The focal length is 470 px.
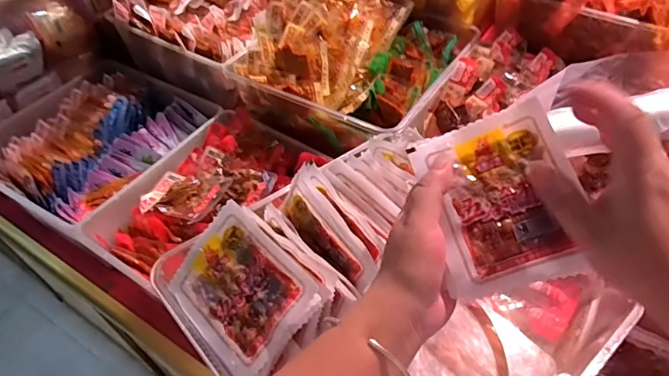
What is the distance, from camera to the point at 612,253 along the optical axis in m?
0.26

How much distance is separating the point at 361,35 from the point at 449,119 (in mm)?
184

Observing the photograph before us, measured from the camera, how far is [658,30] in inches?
24.52

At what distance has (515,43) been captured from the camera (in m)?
0.70

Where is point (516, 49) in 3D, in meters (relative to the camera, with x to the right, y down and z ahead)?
(0.271, -0.206, 0.701)

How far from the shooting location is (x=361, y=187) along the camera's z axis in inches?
17.68

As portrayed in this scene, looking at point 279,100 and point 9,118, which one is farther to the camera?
point 9,118

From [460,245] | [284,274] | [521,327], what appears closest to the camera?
[460,245]

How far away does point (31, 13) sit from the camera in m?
0.77

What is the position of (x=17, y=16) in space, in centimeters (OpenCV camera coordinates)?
(-50.2, -27.1, 79.0)

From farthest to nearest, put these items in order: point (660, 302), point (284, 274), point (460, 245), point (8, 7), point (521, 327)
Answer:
point (8, 7) → point (521, 327) → point (284, 274) → point (460, 245) → point (660, 302)

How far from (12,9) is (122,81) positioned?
7.07 inches

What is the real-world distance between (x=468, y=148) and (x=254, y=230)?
0.17m

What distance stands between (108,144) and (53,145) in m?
0.08

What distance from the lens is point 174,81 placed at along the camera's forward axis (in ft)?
2.82

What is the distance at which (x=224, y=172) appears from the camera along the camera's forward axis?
677mm

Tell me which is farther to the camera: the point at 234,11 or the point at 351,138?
the point at 234,11

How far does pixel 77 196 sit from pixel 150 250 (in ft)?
0.62

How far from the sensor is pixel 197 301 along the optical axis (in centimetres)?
38.4

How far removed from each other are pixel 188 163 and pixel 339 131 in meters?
0.23

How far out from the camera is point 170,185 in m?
0.69

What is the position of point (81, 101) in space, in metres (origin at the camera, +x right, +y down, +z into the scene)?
(-0.429, -0.146, 0.834)

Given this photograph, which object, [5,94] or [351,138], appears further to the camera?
[5,94]
